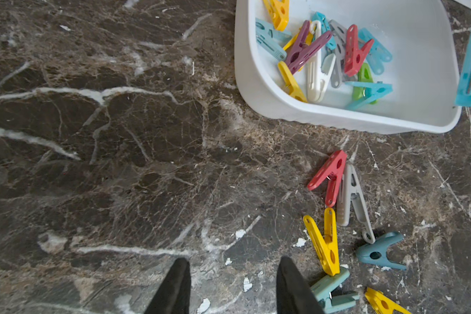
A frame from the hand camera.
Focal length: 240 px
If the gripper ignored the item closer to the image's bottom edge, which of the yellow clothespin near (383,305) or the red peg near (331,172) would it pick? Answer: the red peg
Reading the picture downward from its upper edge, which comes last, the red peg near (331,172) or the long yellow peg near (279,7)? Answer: the red peg
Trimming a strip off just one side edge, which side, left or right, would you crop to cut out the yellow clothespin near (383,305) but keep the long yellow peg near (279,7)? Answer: right
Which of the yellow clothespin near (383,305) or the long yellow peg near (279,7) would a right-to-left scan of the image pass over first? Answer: the yellow clothespin
